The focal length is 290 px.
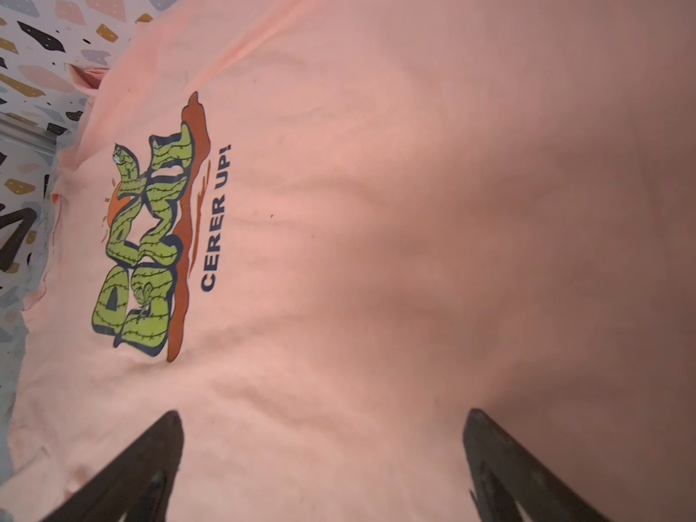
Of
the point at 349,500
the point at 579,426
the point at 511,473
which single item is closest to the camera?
the point at 511,473

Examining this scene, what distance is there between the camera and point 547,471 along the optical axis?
73 millimetres

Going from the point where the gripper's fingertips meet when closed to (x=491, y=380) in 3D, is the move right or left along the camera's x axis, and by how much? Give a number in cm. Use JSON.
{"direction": "right", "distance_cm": 5.9}

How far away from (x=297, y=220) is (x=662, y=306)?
145 millimetres

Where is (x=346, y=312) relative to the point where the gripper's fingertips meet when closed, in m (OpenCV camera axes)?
(0.007, -0.026, 0.047)

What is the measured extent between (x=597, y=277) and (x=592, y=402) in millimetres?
36

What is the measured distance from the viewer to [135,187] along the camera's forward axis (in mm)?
293

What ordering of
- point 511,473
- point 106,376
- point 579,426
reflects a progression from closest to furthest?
point 511,473 → point 579,426 → point 106,376

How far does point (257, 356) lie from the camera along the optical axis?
0.541ft

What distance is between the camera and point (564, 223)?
0.350 feet

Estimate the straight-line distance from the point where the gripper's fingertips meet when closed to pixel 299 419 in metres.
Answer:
0.058

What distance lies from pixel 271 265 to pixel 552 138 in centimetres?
14.1

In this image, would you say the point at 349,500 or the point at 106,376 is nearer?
the point at 349,500

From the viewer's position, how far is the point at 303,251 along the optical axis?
16.1 cm

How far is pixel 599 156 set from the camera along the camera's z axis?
0.344ft

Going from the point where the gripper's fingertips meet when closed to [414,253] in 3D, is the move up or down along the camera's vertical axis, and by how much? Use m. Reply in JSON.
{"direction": "up", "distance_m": 0.053}

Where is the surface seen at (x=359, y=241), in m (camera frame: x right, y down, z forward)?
(0.005, -0.009, 0.145)

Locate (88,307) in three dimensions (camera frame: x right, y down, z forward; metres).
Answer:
(-0.289, 0.049, 0.303)

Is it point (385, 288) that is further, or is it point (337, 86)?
point (337, 86)

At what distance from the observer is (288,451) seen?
14.5 cm

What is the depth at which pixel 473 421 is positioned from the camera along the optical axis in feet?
0.307

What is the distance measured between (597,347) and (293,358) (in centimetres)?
12.1

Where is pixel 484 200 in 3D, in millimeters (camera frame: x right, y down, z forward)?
(53, -22, 120)

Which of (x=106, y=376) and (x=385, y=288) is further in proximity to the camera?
(x=106, y=376)

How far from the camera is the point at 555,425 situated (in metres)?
0.099

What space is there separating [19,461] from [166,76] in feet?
1.582

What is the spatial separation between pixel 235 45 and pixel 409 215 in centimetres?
21.9
